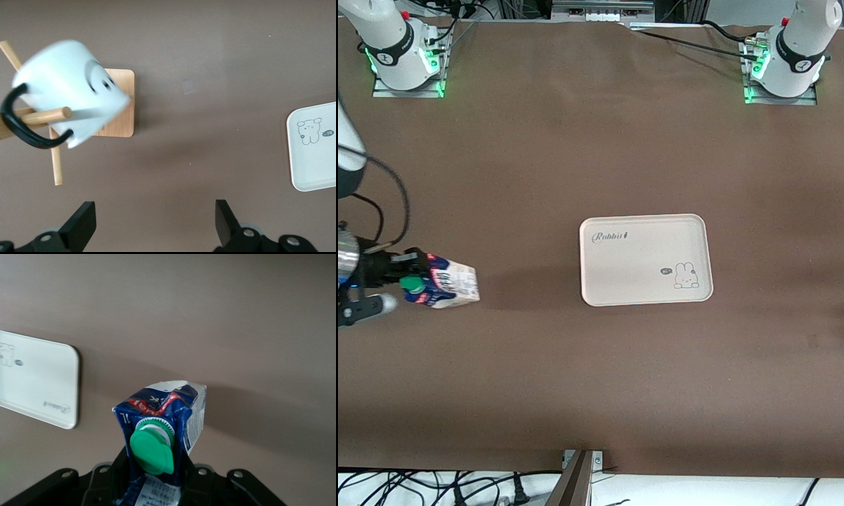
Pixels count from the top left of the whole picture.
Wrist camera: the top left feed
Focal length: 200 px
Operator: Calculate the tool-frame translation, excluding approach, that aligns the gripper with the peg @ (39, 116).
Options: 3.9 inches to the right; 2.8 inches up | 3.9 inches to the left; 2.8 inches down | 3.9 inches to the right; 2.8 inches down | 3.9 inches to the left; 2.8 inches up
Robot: 3.9 inches to the left; 2.8 inches up
